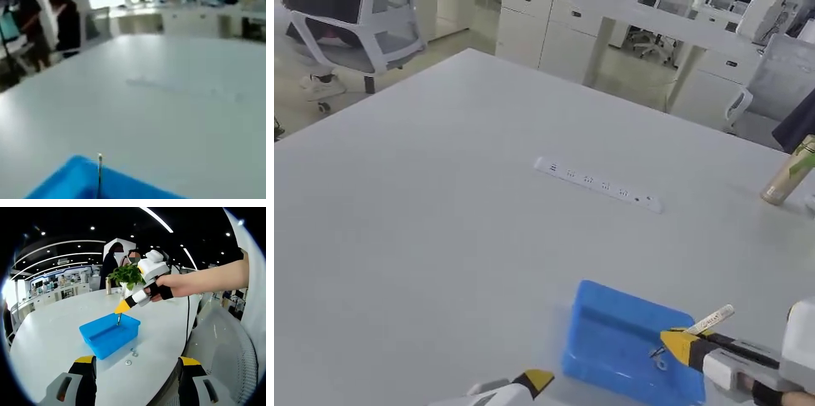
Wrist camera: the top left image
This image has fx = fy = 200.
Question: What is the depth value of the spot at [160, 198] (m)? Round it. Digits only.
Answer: 0.17

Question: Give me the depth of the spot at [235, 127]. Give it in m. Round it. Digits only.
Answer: 0.32

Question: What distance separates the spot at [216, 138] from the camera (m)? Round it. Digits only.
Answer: 0.30

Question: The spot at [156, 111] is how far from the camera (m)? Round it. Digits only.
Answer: 0.40

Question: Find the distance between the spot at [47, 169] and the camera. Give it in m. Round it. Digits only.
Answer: 0.28

